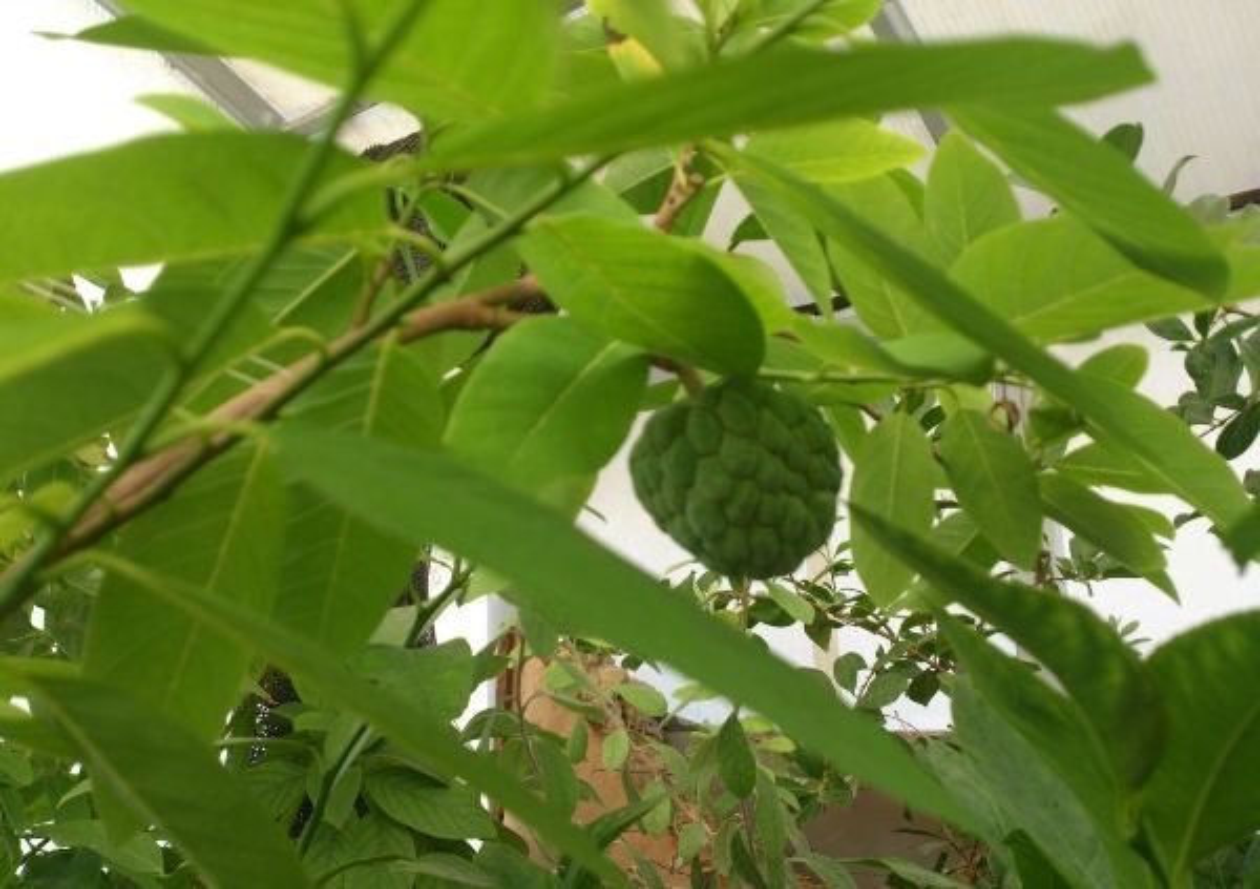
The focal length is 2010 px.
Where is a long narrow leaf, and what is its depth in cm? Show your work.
Position in the image: (597, 593)
Edges: (295, 429), (962, 814)
Size in pixels = √((962 − 295)² + (814 − 429)²) = 770 px
True size ≈ 14.9 cm
Distance = focal length × true size ÷ size in pixels = 2010 × 14.9 ÷ 770 = 38.9 cm
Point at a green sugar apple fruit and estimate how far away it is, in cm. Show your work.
Position in the image: (740, 478)
Edges: (643, 433), (834, 522)
Size in pixels = √((834 − 643)² + (522 − 433)²) = 211 px
True size ≈ 7.0 cm
Distance = focal length × true size ÷ size in pixels = 2010 × 7.0 ÷ 211 = 66.7 cm
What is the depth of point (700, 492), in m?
0.668
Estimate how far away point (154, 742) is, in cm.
53.2
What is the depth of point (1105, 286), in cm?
59.9
